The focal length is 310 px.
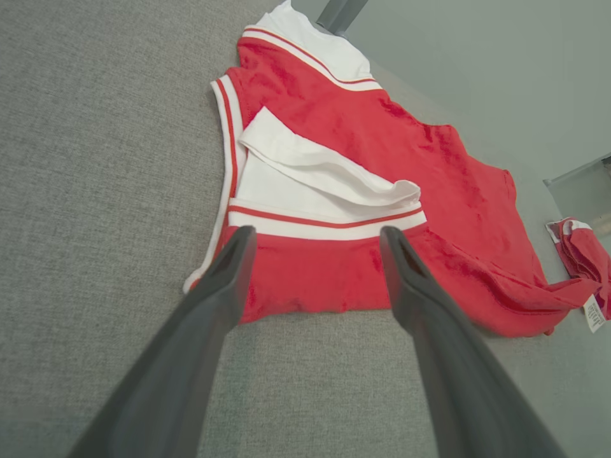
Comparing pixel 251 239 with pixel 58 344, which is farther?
pixel 58 344

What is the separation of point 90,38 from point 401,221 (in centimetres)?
24.3

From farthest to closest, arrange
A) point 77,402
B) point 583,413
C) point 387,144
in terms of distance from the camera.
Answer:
point 583,413
point 387,144
point 77,402

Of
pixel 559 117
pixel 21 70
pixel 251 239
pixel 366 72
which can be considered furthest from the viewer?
pixel 559 117

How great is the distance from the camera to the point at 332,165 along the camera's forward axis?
8.52 inches

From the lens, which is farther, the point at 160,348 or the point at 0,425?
the point at 0,425

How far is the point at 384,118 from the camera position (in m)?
0.320

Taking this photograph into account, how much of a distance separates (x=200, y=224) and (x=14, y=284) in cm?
8.6

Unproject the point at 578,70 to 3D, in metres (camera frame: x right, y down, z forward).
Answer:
(0.677, -0.392, 0.720)

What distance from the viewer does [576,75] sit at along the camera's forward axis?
732 millimetres

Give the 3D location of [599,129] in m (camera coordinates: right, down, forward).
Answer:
(0.884, -0.299, 0.882)

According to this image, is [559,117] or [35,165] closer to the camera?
[35,165]

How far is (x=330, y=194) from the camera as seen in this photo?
219mm

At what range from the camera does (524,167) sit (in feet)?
1.882

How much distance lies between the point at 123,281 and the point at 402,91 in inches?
15.45

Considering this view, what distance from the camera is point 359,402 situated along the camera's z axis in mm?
202

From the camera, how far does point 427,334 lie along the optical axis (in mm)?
72

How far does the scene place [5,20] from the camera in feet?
0.529

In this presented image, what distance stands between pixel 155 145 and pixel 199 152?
0.026m

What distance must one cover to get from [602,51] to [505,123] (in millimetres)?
261

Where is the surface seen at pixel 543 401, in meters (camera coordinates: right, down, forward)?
(0.251, 0.183, 0.320)

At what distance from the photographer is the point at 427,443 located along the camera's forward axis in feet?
0.736

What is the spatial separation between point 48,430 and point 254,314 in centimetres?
9.7
